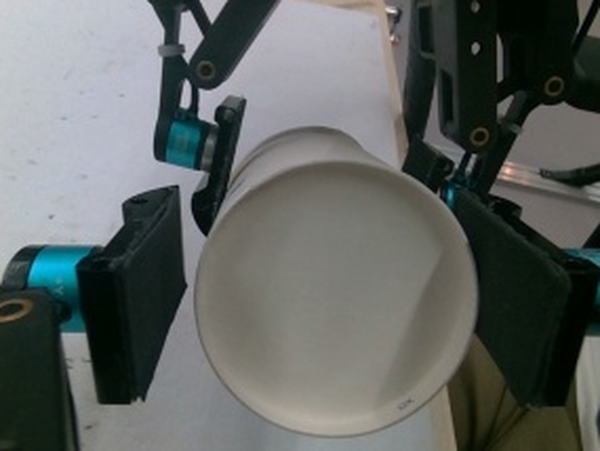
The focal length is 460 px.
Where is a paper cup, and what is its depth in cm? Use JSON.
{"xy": [337, 289], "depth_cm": 7.9}
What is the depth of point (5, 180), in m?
0.255
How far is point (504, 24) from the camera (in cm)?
13.0
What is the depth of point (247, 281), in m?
0.079
